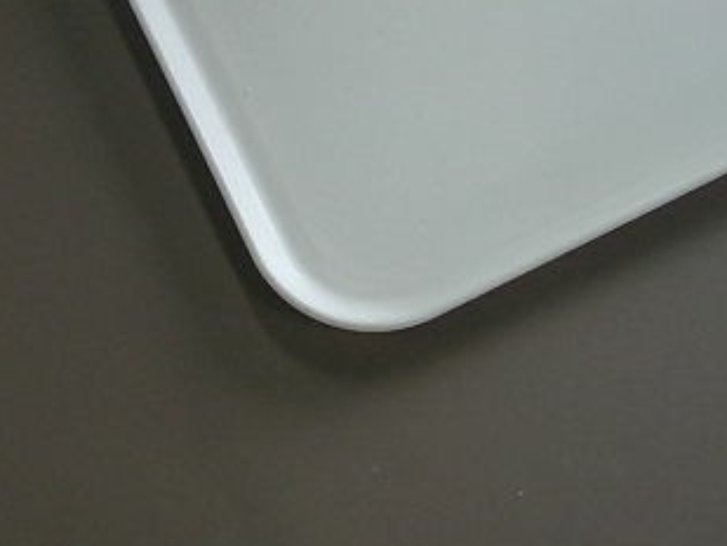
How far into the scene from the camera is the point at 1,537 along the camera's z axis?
0.26 meters

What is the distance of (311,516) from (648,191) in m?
0.11

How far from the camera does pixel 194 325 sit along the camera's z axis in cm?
27.1

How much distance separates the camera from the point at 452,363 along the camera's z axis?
26.4 centimetres

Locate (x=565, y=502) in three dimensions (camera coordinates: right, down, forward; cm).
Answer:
(4.7, 5.3, 25.5)

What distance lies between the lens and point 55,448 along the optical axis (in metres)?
0.27

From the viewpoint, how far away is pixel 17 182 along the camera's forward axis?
0.940 feet

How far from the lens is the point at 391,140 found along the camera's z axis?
11.03 inches

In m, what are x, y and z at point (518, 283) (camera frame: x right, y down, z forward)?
(0.038, 0.003, 0.268)

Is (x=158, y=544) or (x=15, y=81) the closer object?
(x=158, y=544)

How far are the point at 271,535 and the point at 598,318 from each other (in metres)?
0.09

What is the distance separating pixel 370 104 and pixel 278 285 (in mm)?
54

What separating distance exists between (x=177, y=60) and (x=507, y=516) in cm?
14.4

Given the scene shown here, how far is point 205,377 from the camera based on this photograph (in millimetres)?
267

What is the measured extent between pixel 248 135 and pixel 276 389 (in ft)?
0.22

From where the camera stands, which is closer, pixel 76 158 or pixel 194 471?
pixel 194 471

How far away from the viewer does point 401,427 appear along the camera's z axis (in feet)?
0.86

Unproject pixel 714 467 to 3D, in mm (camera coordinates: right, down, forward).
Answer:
(82, 45, 255)

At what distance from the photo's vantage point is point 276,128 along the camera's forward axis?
0.930ft

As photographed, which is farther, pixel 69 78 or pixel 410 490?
pixel 69 78

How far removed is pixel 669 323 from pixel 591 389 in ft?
0.08
